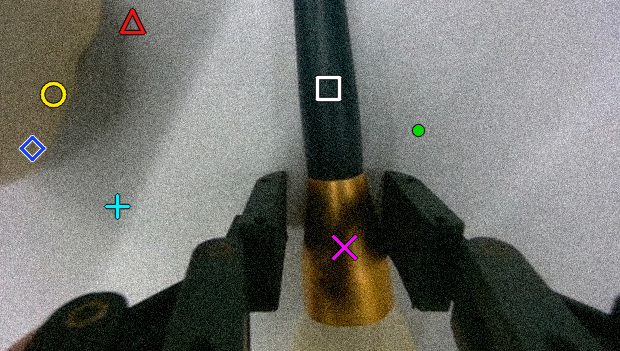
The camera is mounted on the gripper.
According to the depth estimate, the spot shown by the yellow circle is 8 cm from the camera.
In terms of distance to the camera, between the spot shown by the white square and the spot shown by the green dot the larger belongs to the spot shown by the green dot.
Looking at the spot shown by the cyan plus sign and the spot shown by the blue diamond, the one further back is the spot shown by the cyan plus sign.
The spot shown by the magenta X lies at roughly 8 cm from the camera.
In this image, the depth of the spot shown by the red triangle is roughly 10 cm.
